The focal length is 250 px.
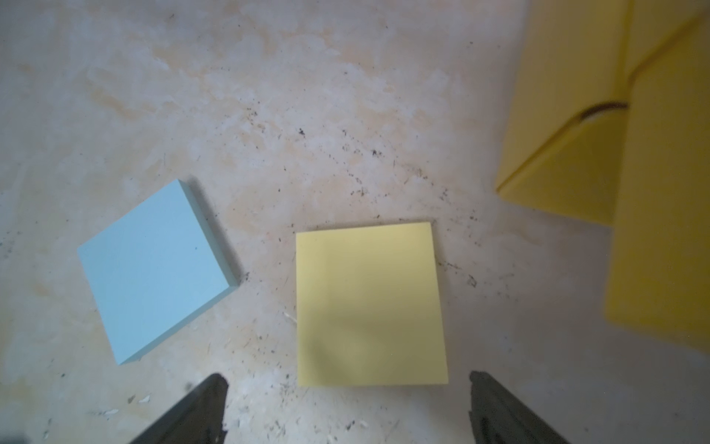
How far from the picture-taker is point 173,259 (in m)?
0.147

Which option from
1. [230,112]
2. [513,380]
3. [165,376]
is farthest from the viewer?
[230,112]

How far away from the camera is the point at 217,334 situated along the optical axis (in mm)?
145

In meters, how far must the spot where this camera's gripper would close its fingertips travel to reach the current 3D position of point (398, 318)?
0.041

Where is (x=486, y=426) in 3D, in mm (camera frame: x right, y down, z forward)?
(45, 59, 82)

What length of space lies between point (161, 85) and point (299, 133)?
11.5cm

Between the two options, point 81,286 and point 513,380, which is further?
point 81,286

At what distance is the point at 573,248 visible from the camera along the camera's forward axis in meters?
0.130

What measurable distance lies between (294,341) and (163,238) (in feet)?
0.323

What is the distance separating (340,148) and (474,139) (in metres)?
0.080

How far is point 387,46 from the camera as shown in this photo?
0.166 metres

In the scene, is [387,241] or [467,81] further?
[467,81]

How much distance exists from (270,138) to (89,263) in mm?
133

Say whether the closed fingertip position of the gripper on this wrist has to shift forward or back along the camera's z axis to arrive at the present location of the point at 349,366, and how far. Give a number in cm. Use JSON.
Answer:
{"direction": "forward", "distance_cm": 2.9}

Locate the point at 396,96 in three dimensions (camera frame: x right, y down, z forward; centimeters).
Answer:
(3.0, -8.1, 15.9)

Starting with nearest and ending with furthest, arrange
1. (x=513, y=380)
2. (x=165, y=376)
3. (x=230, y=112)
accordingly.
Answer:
(x=513, y=380) → (x=165, y=376) → (x=230, y=112)

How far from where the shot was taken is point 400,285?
0.426ft

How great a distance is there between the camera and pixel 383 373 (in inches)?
4.75

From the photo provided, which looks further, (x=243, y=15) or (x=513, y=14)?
(x=243, y=15)

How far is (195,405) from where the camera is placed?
75mm

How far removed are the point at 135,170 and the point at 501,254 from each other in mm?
238

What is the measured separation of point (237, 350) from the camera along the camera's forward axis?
14.1 cm

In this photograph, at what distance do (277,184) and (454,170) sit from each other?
108mm

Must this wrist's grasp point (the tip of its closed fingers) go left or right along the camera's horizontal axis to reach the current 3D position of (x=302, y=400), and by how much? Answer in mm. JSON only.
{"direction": "left", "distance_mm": 26}

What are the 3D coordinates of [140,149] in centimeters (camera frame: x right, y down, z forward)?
(-14.7, -5.5, 17.4)

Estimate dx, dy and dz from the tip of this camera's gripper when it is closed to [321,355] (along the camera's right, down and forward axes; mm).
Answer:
(-15, 7, 31)

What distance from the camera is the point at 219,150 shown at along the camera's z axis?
167 millimetres
